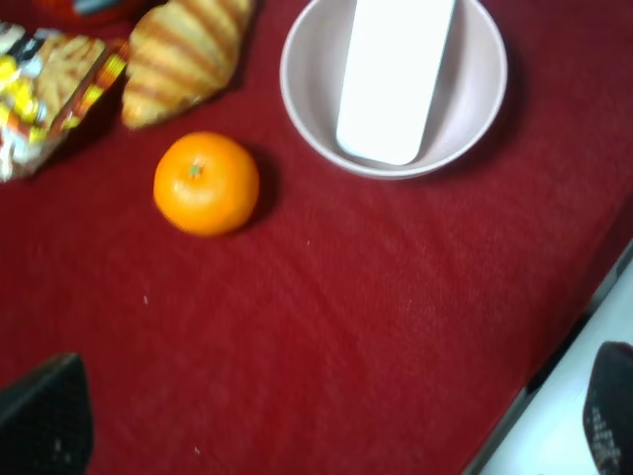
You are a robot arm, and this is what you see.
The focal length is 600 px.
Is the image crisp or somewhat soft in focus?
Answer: The image looks somewhat soft and slightly blurry.
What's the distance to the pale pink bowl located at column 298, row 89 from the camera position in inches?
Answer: The estimated depth of the pale pink bowl located at column 298, row 89 from the camera is 16.9 inches.
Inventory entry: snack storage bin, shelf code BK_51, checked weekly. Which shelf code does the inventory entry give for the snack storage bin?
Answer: The shelf code given is BK_51.
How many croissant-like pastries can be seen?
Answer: Just one.
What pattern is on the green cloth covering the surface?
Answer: The cloth is red, and looks plain.
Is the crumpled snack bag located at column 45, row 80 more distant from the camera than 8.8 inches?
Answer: yes
